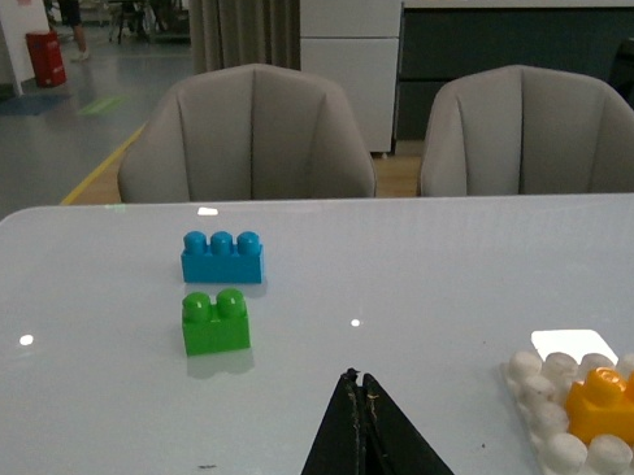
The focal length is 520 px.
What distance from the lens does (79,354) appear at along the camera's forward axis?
1.674ft

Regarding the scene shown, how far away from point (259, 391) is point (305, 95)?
26.14 inches

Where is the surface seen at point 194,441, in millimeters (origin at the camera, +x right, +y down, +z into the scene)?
(-100, 166, 409)

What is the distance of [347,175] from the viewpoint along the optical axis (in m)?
0.947

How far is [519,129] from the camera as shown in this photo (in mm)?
1026

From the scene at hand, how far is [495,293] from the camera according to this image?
2.034 ft

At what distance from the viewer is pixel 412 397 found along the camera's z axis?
1.505 ft

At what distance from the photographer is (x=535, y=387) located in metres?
0.432

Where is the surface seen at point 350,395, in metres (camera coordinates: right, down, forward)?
(0.006, 0.027, 0.089)

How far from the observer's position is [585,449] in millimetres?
374

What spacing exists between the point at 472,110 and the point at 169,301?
27.42 inches

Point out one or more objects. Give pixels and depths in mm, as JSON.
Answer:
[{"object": "green brick", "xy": [217, 321], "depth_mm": 490}, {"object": "yellow block", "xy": [620, 405], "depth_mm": 382}]

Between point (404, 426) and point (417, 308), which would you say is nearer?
point (404, 426)

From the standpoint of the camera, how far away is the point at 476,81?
103.0 centimetres

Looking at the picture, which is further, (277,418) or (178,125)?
(178,125)

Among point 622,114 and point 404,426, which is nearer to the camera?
point 404,426

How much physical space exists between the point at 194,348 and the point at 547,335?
363mm

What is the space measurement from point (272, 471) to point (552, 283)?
43.0 centimetres
